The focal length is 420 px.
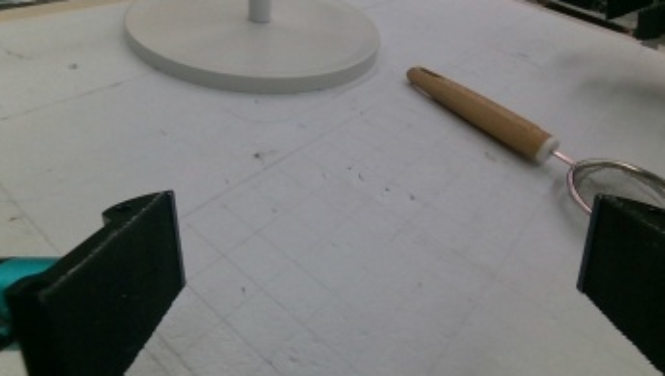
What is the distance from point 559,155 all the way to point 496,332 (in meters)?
0.155

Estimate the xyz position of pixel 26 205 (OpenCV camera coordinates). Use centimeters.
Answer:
(-13.8, 0.8, 19.0)

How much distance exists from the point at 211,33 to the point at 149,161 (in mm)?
149

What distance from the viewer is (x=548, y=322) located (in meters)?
0.180

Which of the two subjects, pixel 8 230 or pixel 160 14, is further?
pixel 160 14

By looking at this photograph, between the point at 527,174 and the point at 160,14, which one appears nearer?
the point at 527,174

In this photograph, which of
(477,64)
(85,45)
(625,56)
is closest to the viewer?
(85,45)

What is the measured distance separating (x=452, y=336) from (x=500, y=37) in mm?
386

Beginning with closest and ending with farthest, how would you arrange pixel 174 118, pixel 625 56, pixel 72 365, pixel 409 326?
pixel 72 365 → pixel 409 326 → pixel 174 118 → pixel 625 56

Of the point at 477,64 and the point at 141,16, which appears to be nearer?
the point at 141,16

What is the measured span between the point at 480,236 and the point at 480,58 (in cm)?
24.5

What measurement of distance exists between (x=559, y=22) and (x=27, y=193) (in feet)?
1.915

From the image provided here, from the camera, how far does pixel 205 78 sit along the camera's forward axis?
0.285 m

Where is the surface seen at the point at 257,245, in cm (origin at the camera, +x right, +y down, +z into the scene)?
(-3.4, 2.6, 19.1)

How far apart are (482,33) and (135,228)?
463 mm

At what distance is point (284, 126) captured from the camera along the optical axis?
0.872 feet

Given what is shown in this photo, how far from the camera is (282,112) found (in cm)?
27.7

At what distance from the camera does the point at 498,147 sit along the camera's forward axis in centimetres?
28.4

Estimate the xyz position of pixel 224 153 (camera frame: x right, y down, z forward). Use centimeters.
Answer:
(-6.1, -2.0, 23.8)

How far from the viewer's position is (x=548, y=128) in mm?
314

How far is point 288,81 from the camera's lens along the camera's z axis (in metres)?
0.291

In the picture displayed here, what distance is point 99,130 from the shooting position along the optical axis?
9.36 inches

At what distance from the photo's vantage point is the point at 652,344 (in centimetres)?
7.3
